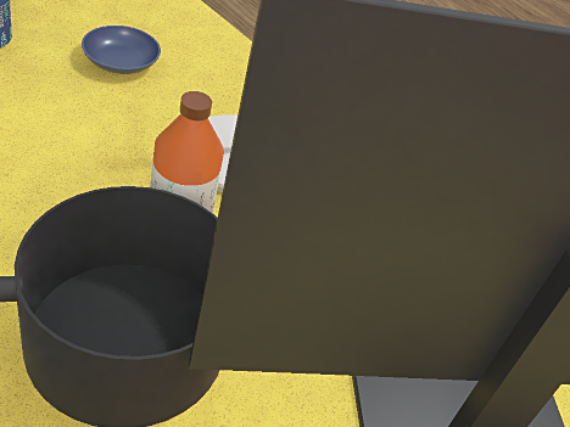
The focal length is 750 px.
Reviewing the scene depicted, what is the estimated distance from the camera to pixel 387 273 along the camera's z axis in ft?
1.831

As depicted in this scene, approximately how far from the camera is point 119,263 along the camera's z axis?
812mm

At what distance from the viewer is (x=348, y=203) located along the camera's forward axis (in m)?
0.503

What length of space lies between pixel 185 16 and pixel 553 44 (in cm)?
86.3

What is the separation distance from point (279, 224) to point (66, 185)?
452 millimetres

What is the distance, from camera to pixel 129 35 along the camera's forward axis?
1099 mm

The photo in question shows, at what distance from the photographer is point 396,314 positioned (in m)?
0.596

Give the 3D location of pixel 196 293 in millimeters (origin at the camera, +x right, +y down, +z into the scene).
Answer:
(-94, 85, 807)

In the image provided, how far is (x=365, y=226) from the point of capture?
1.707 ft

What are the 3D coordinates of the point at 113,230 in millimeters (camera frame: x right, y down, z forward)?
(-174, 17, 776)

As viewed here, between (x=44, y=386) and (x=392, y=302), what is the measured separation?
321 mm

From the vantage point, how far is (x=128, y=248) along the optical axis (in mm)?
800

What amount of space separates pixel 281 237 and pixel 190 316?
0.293 metres

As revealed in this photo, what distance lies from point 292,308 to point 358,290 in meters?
0.053

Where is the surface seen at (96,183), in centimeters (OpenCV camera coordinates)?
(-22.3, -3.6, 89.9)

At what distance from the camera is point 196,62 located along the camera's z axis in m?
1.113

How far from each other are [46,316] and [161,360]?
0.189m

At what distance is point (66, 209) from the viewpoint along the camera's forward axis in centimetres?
71.8
